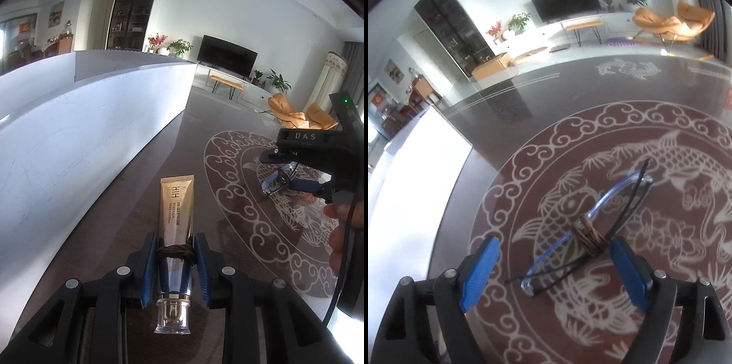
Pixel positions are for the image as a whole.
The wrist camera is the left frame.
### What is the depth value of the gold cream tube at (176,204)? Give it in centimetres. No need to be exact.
The gold cream tube at (176,204) sits about 12 centimetres away.

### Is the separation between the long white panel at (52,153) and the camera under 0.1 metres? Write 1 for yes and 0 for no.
1

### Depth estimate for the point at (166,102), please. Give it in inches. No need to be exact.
I'd say 8 inches.

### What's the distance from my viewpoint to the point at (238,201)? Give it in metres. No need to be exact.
Roughly 0.18 metres.

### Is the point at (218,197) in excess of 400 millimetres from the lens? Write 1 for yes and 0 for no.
0

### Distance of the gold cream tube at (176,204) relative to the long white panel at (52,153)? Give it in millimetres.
roughly 88 millimetres

